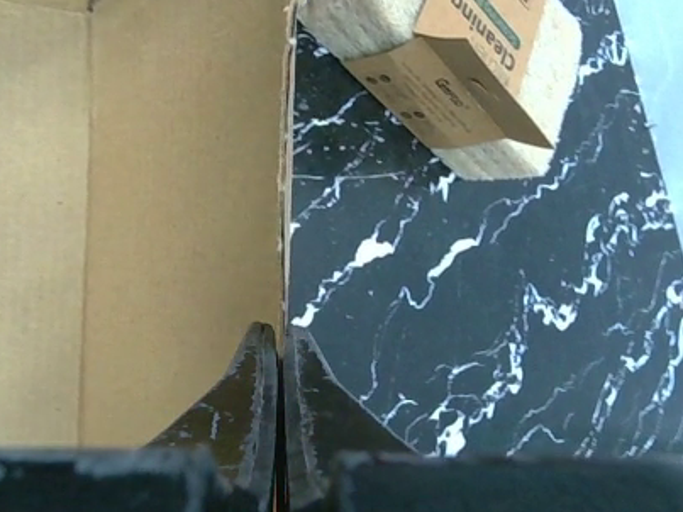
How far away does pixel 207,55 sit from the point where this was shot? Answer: 19.4 cm.
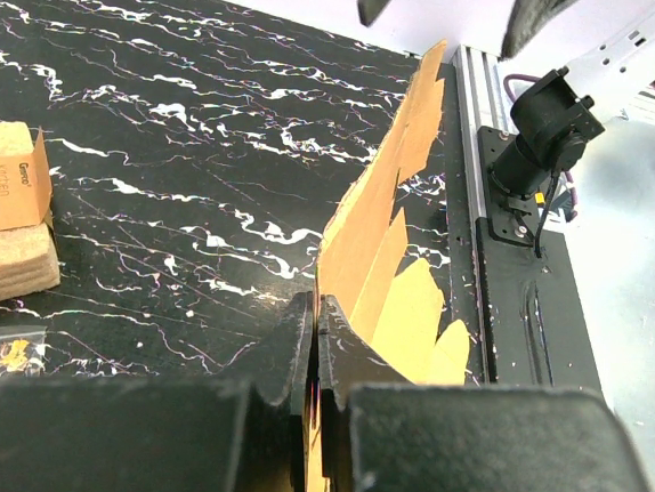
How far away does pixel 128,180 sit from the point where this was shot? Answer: 45.3 cm.
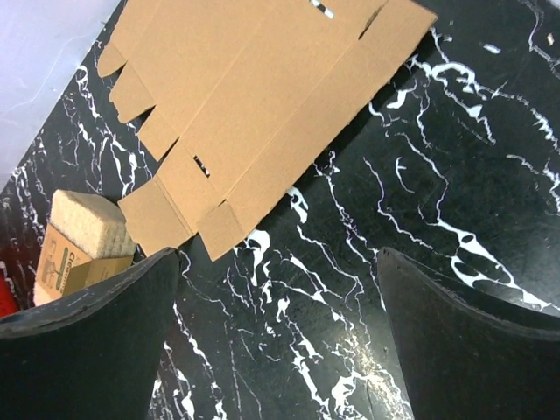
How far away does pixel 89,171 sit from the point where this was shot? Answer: 44.2 cm.
